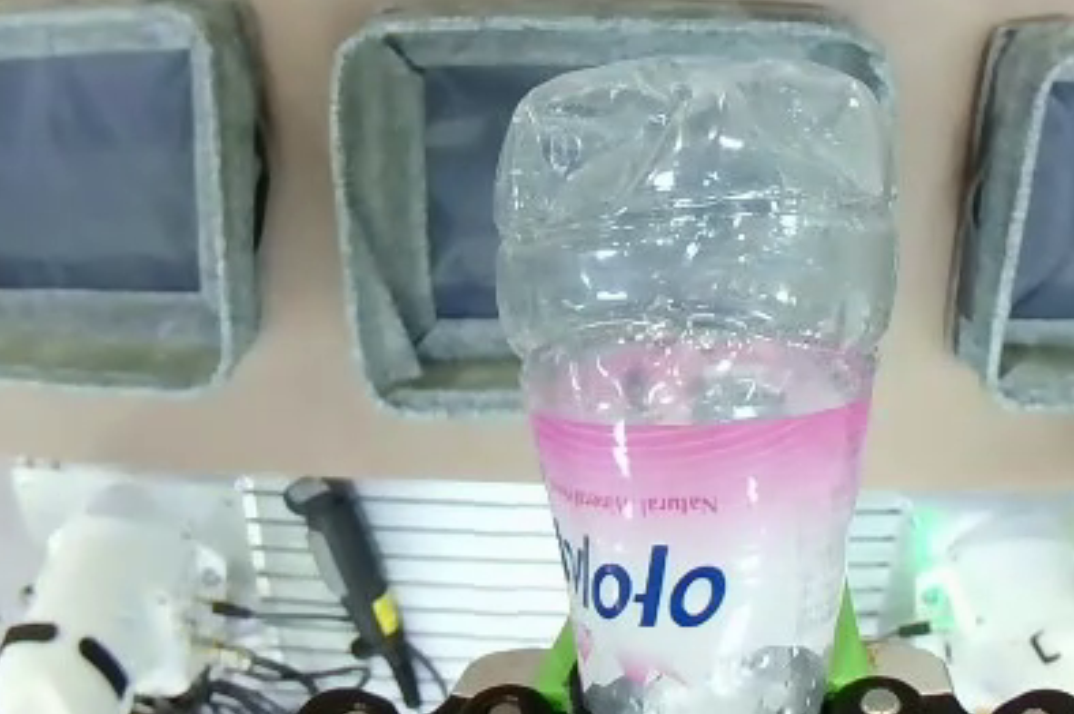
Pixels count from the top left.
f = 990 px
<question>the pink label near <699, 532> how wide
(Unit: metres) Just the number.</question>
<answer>0.032</answer>
